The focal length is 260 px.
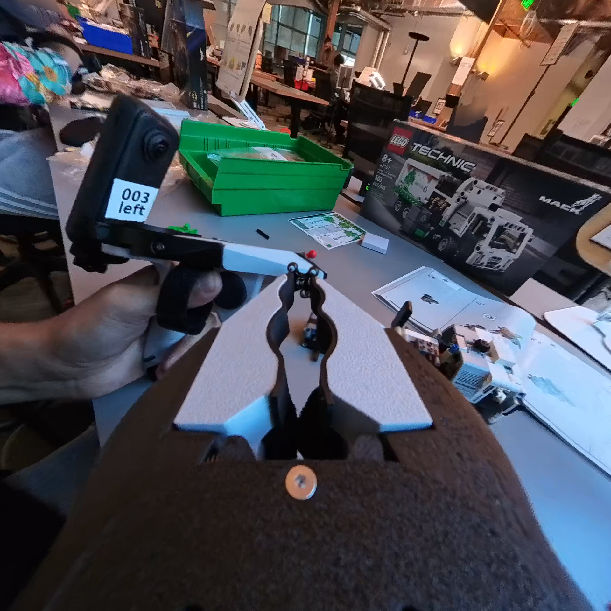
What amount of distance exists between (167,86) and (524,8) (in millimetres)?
7236

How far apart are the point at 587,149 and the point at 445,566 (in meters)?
1.478

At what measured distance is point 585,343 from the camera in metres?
0.408

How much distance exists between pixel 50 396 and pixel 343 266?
37.0 cm

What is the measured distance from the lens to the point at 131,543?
42 millimetres

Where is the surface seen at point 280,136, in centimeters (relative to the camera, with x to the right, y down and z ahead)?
(-6.0, -40.3, 61.3)

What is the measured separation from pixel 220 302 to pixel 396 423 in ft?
0.463

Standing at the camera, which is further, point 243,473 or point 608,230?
point 608,230

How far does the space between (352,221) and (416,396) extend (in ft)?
1.831

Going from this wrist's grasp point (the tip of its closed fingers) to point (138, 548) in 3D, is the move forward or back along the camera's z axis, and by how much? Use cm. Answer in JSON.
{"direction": "back", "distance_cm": 11.1}

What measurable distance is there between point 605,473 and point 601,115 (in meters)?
7.761

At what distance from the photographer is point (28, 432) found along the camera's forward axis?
0.748 metres

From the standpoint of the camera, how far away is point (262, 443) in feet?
0.655

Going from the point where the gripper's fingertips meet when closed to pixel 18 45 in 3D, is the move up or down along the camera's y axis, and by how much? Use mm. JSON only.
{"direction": "up", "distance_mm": 580}

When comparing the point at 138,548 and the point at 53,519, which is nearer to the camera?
the point at 138,548

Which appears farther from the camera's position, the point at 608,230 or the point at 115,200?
the point at 608,230

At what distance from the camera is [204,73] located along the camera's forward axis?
1073 mm

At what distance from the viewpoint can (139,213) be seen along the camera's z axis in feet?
0.683

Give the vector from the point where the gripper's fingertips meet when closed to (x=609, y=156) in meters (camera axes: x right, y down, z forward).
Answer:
(1.082, -0.517, 0.760)

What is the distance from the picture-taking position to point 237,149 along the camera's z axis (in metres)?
0.557

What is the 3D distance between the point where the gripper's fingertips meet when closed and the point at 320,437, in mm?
141

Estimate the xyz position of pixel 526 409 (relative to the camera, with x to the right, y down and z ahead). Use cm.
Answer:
(24.8, 11.6, 28.8)

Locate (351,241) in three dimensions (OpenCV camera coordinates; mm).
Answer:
(91, -125, 502)

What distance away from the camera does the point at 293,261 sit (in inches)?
6.52

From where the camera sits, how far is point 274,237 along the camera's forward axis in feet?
1.466

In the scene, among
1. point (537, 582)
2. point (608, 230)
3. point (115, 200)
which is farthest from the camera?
point (608, 230)

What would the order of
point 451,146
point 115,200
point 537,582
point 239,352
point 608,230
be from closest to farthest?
point 537,582 < point 239,352 < point 115,200 < point 608,230 < point 451,146
